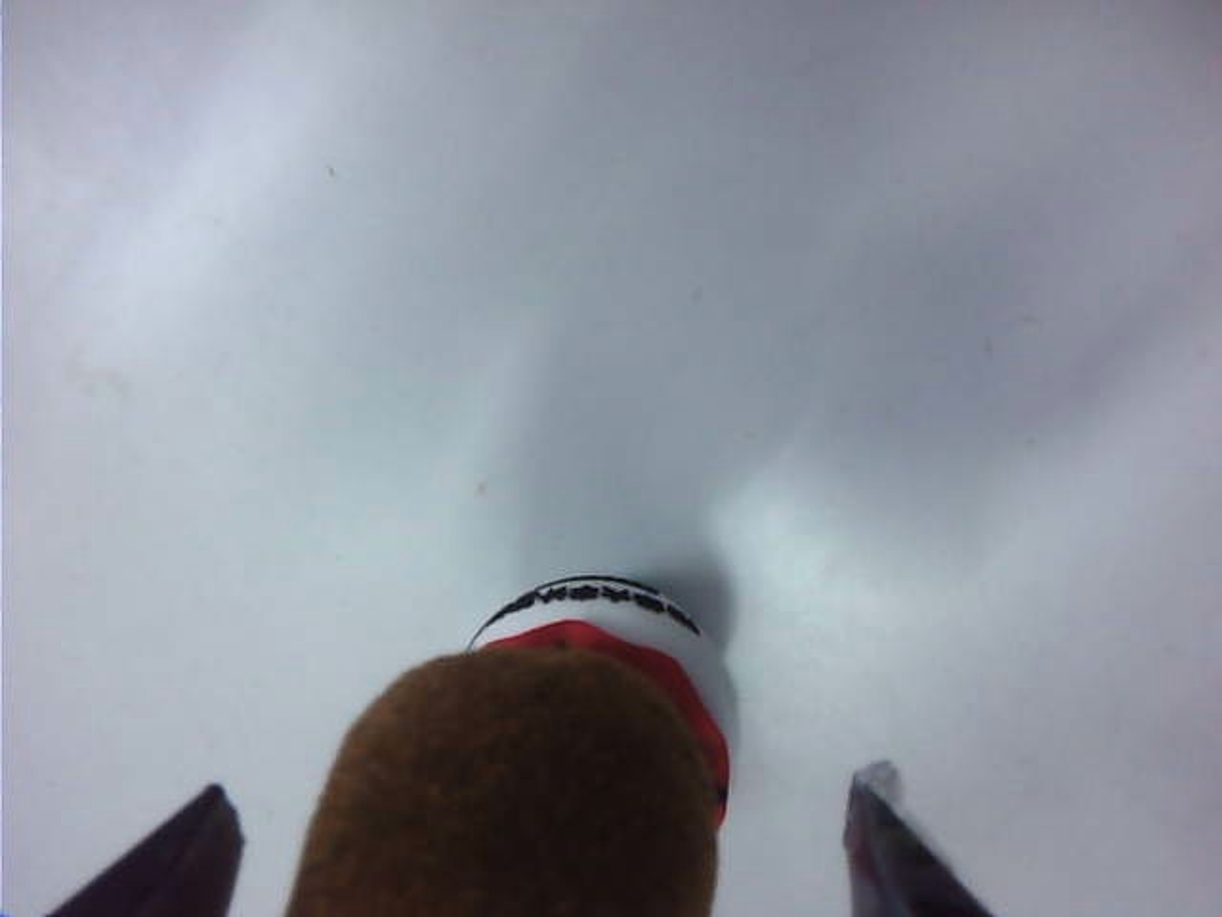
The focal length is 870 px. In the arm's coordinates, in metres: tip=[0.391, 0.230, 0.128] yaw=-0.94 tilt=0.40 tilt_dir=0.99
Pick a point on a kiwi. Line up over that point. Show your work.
Kiwi: pixel (508, 784)
Spot straight below the gripper: (540, 793)
Error right in the picture ≈ -0.003 m
Error up in the picture ≈ 0.003 m
Picture right, in the arm's axes = (cos(yaw), sin(yaw)) = (cos(-0.94), sin(-0.94)) = (0.590, -0.808)
Picture up, in the arm's axes = (-sin(yaw), cos(yaw)) = (0.808, 0.590)
Move = error right * picture right + error up * picture up = -0.003 * (0.590, -0.808) + 0.003 * (0.808, 0.590) = (0.001, 0.004) m
New position = tip + move = (0.391, 0.230) + (0.001, 0.004) = (0.392, 0.234) m
Length of the move = sqrt(0.001^2 + 0.004^2) = 0.004 m
Lined up before moving (within 0.02 m)? 0.004 < 0.02, so yes
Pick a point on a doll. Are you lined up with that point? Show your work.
Doll: pixel (701, 658)
Spot straight below the gripper: (540, 793)
Error right in the picture ≈ 0.012 m
Error up in the picture ≈ -0.015 m (as if seen from straight overhead; perspective puts the point's pixel above the landing spot)
Picture right, in the arm's axes = (cos(yaw), sin(yaw)) = (cos(-0.94), sin(-0.94)) = (0.590, -0.808)
Picture up, in the arm's axes = (-sin(yaw), cos(yaw)) = (0.808, 0.590)
Move = error right * picture right + error up * picture up = 0.012 * (0.590, -0.808) + (-0.015) * (0.808, 0.590) = (-0.005, -0.019) m
New position = tip + move = (0.391, 0.230) + (-0.005, -0.019) = (0.386, 0.211) m
Length of the move = sqrt((-0.005)^2 + (-0.019)^2) = 0.01965 m
Lined up (within 0.02 m)? 0.01965 < 0.02, so yes
